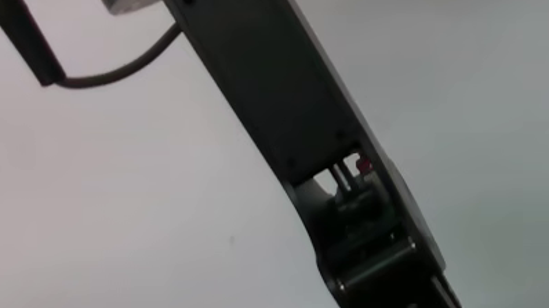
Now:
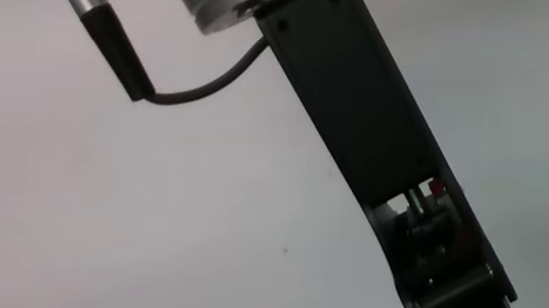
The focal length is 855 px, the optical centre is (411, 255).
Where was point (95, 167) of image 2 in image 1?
[30, 167]
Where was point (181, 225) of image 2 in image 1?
[120, 222]
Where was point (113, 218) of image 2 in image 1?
[50, 218]
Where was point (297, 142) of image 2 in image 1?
[236, 135]
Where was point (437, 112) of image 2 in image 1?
[378, 100]
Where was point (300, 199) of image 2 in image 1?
[241, 192]
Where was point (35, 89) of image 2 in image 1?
out of view
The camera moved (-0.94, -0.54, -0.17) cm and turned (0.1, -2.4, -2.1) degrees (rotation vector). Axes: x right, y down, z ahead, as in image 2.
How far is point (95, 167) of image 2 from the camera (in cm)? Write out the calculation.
In image 1: (30, 167)
Lens distortion: small
Corrected for the turn = (30, 167) rotated by (-0.1, 2.4, 2.1) degrees = (76, 157)
Parallax in x = 76 - 95 = -19 px
Pixels from centre = 76 - 411 = -335 px
Depth = (focal length * move right - pixels from centre * move ahead) / parallax = (855 * (-0.94) - (-335) * (-0.17)) / (-19) = (-803.7 - 56.95) / (-19) = -860.65 / (-19) = 45.3 cm
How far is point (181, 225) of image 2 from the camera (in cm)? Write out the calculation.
In image 1: (120, 222)
Lens distortion: small
Corrected for the turn = (120, 222) rotated by (-0.1, 2.4, 2.1) degrees = (161, 214)
Parallax in x = 161 - 181 = -20 px
Pixels from centre = 161 - 411 = -250 px
Depth = (focal length * move right - pixels from centre * move ahead) / parallax = (855 * (-0.94) - (-250) * (-0.17)) / (-20) = (-803.7 - 42.5) / (-20) = -846.2 / (-20) = 42.3 cm
